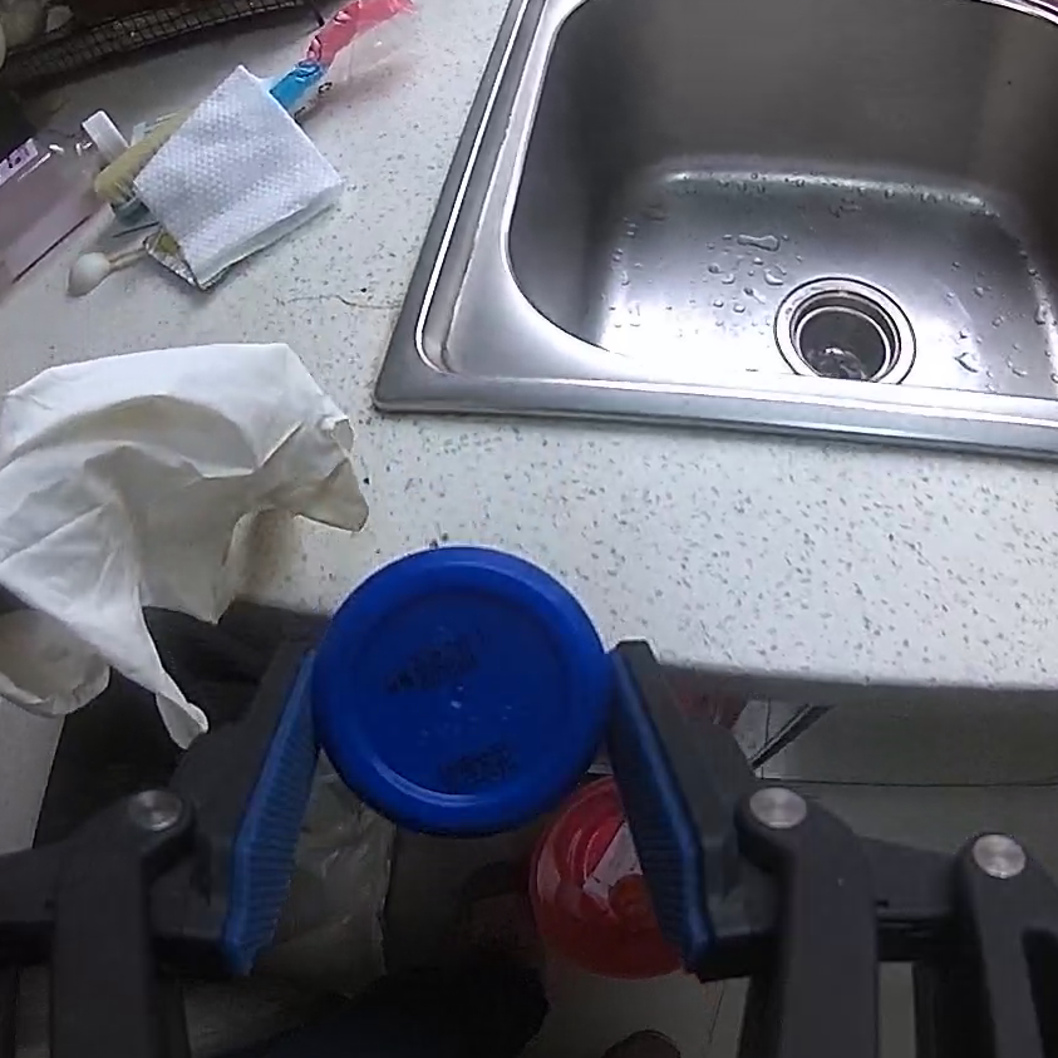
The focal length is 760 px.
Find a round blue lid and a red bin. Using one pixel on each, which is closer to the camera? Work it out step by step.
Round blue lid: at (468, 692), depth ≈ 10.8 cm
Red bin: at (601, 875), depth ≈ 76.7 cm
Depths: 10.8 < 76.7
Closer to the camera: round blue lid
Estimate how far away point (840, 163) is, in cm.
50.0
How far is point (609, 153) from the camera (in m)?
0.50
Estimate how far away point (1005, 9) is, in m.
0.34
